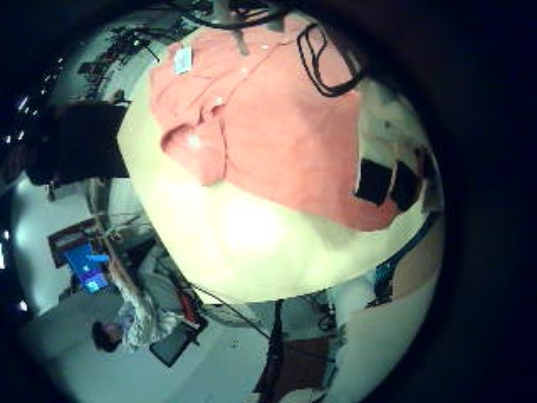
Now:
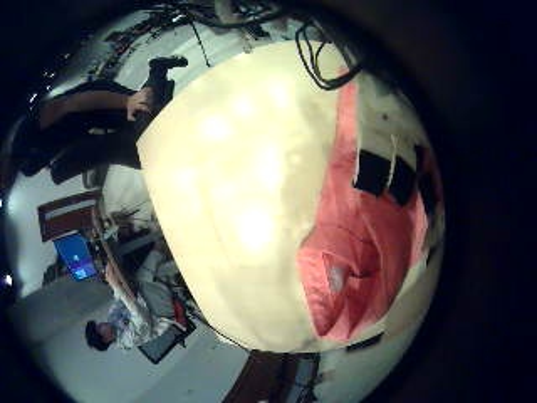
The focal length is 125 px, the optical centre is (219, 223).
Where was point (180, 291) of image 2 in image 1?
[190, 291]
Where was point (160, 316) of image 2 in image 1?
[165, 310]
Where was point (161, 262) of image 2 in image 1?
[161, 256]
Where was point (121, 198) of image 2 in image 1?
[125, 215]
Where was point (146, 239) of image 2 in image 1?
[145, 235]
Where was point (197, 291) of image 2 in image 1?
[162, 231]
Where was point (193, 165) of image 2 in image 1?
[143, 129]
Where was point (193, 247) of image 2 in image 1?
[150, 183]
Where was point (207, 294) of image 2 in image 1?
[168, 229]
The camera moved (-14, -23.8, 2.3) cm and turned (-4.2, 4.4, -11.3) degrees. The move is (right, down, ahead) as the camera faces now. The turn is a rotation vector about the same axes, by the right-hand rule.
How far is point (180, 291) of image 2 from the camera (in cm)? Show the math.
Match in image 1: (190, 291)
Lens distortion: too large to triangulate
Depth by eye ~ 158.5 cm
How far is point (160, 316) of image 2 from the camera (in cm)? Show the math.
Match in image 1: (165, 310)
Lens distortion: too large to triangulate
Depth by eye ~ 85.7 cm
